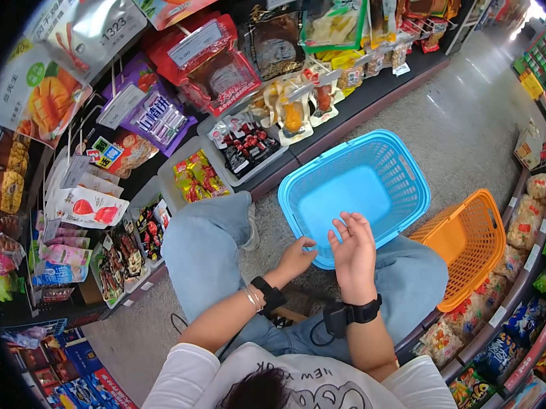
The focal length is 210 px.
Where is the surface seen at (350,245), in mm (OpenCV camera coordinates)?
(131, 70, 338)

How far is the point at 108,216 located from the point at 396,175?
0.930 m

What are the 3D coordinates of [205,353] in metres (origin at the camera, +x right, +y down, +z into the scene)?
(-0.106, 0.220, 0.245)

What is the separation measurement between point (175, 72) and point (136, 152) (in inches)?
9.42

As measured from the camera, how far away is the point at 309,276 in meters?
0.799

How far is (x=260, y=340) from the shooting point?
41.7 cm

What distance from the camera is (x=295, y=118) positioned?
23.54 inches

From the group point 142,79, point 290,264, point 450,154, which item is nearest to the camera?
point 142,79

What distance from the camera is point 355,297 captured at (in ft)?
0.924

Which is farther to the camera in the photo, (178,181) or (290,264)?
(178,181)

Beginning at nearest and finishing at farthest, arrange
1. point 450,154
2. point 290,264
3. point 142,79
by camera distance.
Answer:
1. point 142,79
2. point 290,264
3. point 450,154

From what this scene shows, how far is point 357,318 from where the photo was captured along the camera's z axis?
0.281 metres

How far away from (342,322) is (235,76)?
19.92 inches

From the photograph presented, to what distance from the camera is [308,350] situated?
14.86 inches

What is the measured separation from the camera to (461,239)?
26.02 inches

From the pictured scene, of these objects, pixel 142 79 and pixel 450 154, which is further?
pixel 450 154

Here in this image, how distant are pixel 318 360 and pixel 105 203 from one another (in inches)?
23.36

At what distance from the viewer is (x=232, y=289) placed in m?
0.402

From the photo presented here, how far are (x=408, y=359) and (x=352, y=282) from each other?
0.725 metres

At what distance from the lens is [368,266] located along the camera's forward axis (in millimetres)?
278

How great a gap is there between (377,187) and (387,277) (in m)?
0.511

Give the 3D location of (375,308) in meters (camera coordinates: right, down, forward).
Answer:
(0.158, 0.166, 0.276)

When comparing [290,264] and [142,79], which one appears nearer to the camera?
[142,79]
